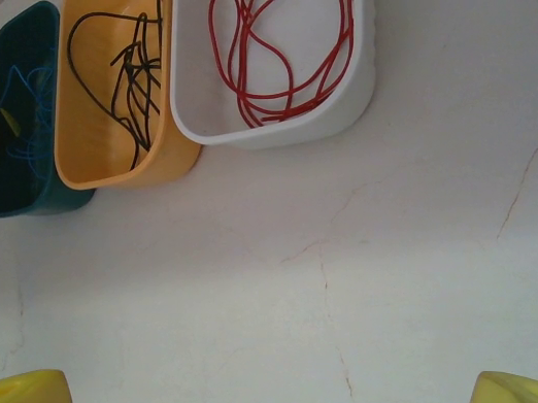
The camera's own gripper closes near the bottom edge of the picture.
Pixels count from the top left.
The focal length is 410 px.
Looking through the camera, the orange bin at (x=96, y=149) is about 44.6 centimetres away.
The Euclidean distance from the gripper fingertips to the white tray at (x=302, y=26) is 33.1 centimetres.
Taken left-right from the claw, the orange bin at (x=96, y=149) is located 19.2 centimetres left.
